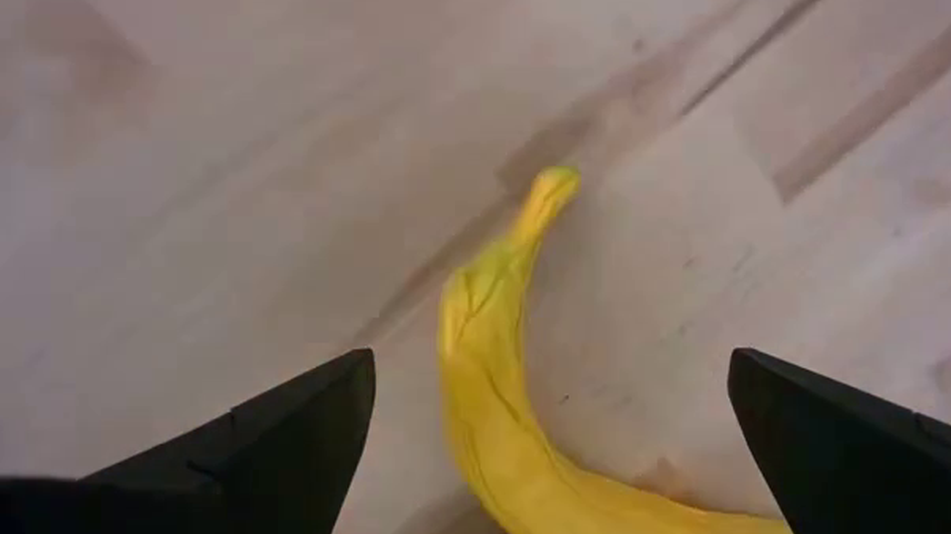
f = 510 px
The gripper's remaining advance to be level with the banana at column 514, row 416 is 0.012 m.
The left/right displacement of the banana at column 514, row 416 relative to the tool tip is 0.009 m left.
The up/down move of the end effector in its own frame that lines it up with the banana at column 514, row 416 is 0.021 m down.
